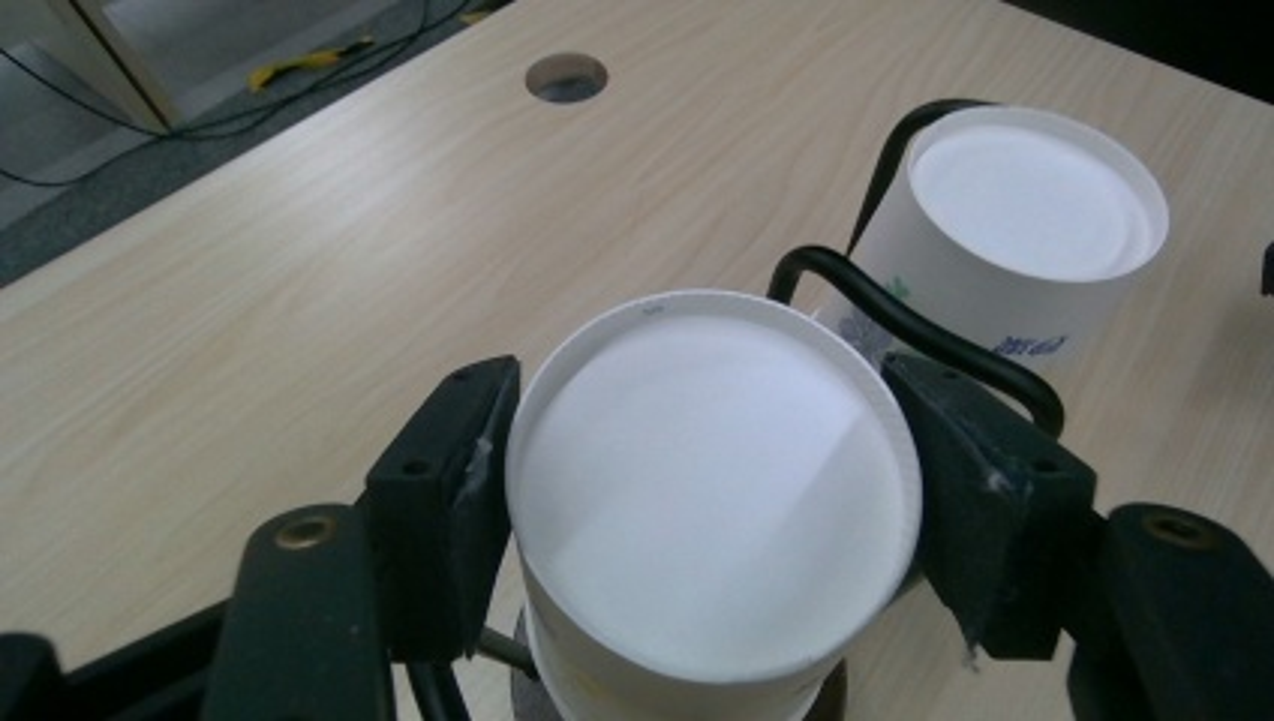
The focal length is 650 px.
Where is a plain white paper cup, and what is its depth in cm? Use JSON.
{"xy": [713, 473], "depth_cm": 8.2}
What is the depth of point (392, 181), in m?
0.341
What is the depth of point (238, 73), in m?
1.431
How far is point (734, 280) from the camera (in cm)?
30.5
